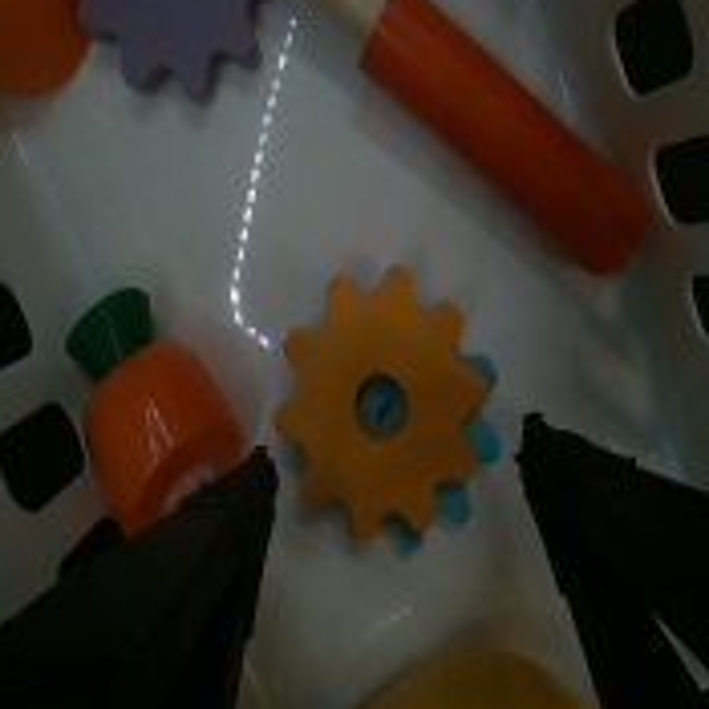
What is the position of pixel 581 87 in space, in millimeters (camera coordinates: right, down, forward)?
(62, -55, 171)

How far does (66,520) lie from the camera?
0.155 meters

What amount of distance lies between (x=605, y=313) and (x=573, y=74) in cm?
5.1

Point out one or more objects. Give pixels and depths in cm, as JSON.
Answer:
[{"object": "orange gear", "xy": [386, 411], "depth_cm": 17.4}]

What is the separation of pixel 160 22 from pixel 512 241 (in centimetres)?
10.6

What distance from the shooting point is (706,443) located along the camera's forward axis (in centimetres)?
17.3

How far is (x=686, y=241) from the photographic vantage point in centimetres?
15.2

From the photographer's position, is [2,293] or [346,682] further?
[346,682]

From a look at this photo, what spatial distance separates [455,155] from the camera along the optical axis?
178mm

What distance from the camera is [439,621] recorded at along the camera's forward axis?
0.196m

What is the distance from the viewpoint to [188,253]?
18.6 cm

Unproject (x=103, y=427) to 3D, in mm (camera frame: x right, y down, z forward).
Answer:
(-62, 14, 159)

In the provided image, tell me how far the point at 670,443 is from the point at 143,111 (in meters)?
0.169

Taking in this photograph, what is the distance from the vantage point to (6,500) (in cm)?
14.2

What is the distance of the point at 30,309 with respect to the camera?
168mm

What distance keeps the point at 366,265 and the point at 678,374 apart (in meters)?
0.092
